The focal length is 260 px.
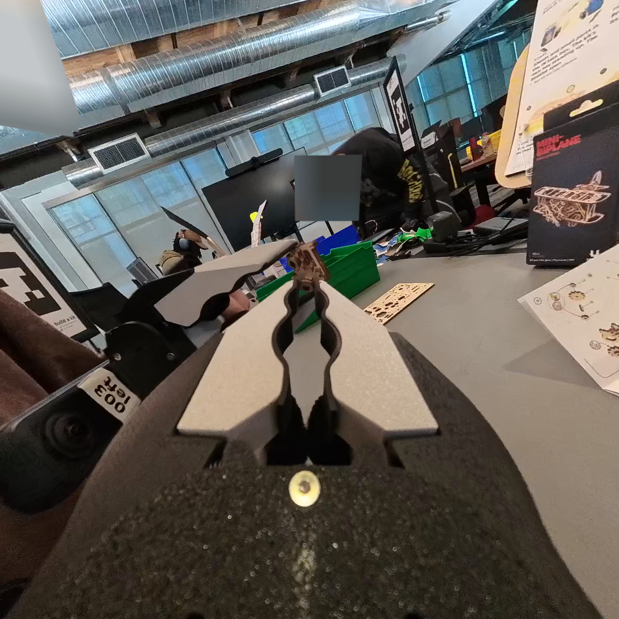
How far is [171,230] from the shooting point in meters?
4.647

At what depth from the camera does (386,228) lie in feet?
4.449

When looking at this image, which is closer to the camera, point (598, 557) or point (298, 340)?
point (598, 557)

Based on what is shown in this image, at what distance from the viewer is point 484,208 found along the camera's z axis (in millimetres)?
2303

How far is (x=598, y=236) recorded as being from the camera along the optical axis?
0.324 metres

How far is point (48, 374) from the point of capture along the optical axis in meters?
0.291

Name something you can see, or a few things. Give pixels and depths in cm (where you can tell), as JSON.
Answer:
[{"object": "table", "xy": [469, 335], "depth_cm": 33.2}, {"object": "gear", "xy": [305, 285]}]

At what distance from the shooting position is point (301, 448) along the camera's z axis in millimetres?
273

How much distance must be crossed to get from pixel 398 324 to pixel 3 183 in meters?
5.682

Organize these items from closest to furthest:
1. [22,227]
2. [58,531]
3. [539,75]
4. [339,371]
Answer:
[339,371], [58,531], [539,75], [22,227]

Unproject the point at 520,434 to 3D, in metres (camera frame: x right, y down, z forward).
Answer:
(0.164, 0.097, 0.202)

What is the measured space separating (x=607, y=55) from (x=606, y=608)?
1.874 feet

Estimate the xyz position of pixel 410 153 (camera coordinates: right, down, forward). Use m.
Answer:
(0.428, -0.661, 1.102)

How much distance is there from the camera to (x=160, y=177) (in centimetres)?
451.8

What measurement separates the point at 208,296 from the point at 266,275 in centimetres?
118.9

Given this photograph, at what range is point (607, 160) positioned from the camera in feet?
1.002

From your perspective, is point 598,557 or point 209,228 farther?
point 209,228

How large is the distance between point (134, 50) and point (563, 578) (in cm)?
437.6
